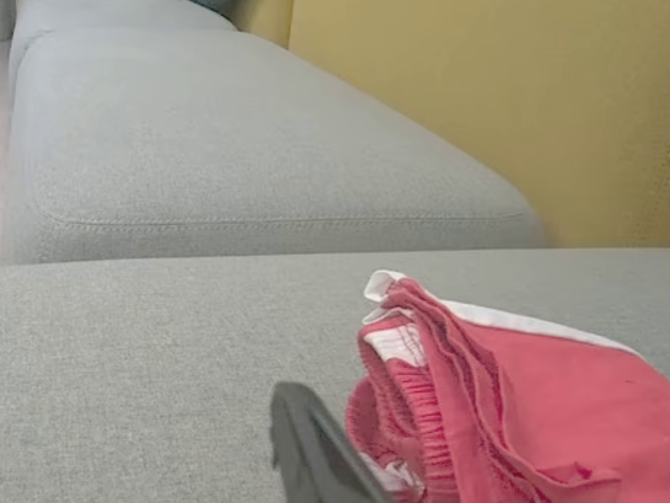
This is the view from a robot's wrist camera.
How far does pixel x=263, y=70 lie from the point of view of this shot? 119.6 cm
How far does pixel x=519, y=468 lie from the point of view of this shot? 22.4 cm
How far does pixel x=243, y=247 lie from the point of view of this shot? 69.0 cm
